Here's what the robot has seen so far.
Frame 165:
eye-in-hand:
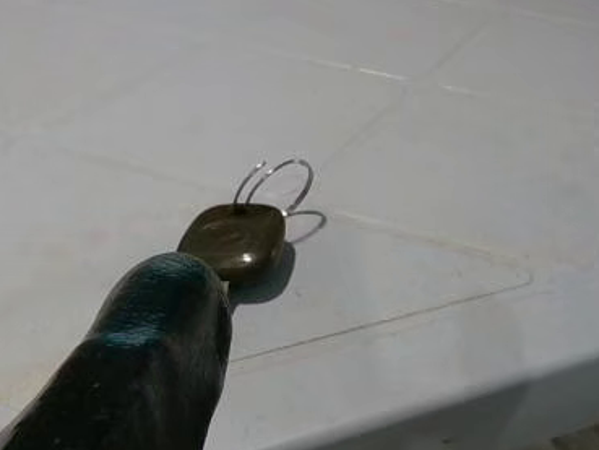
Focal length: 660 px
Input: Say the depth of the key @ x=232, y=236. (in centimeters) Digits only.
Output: 21.0
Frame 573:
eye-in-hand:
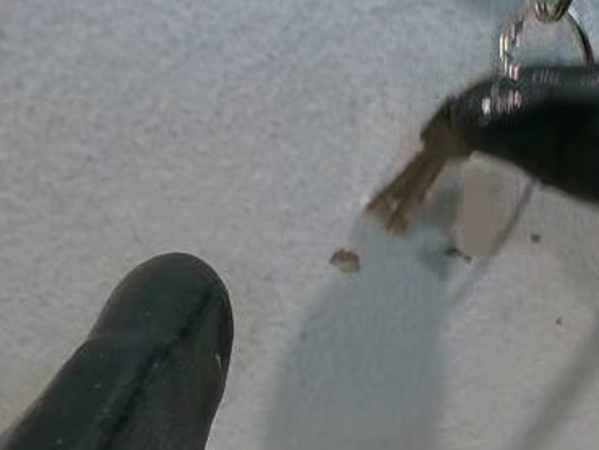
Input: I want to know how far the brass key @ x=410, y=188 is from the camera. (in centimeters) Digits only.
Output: 17.5
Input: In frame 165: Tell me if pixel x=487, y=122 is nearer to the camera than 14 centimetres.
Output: Nope
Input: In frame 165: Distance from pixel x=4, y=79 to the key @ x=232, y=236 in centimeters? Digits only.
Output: 17.5
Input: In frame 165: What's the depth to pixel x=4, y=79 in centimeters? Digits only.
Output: 32.5
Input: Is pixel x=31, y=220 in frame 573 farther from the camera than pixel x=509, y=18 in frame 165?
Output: Nope
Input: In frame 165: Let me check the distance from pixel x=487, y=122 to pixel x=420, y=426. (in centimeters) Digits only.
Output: 15.9
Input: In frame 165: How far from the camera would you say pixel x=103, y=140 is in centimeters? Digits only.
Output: 28.1
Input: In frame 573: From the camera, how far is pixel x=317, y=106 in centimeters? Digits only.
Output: 16.2
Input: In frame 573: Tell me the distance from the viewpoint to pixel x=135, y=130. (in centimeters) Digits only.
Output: 15.4
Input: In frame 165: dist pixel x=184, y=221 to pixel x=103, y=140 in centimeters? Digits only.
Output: 6.7
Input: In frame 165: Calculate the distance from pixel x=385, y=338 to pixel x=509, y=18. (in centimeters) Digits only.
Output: 26.2
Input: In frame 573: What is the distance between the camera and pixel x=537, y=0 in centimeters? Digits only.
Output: 16.2
